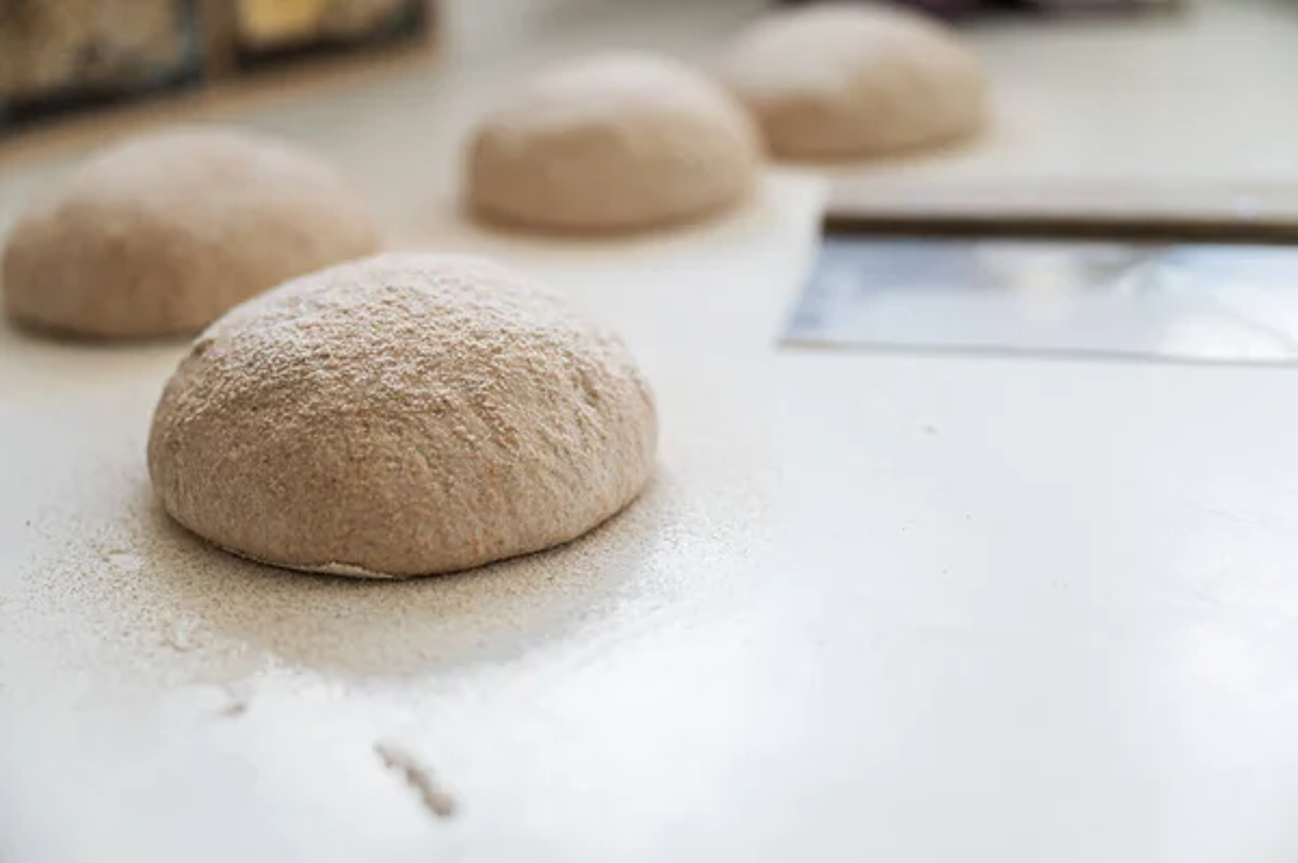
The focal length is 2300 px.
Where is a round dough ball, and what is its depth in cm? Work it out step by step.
Location: (401, 420)
Edges: (150, 437), (652, 407)
Size in the image = √((652 − 150)² + (437 − 407)²) = 503 px
True size ≈ 18.5 cm
Distance from the camera = focal length × true size ÷ size in the image = 2300 × 18.5 ÷ 503 = 84.6 cm
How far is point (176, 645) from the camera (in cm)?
79.0
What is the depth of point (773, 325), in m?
1.08
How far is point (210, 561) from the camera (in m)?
0.85
